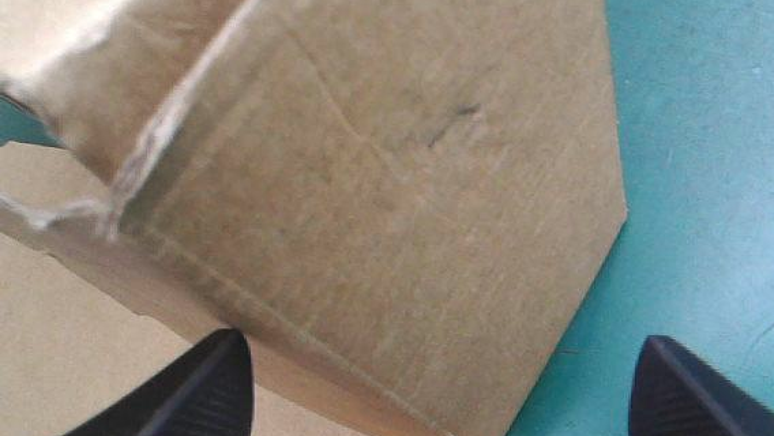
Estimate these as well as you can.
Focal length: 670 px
- Move the end effector until it points at the box at pixel (341, 112) — how far in each direction, sideways and vertical (centimeters)?
- 1.5 centimeters to the left / 5.0 centimeters up
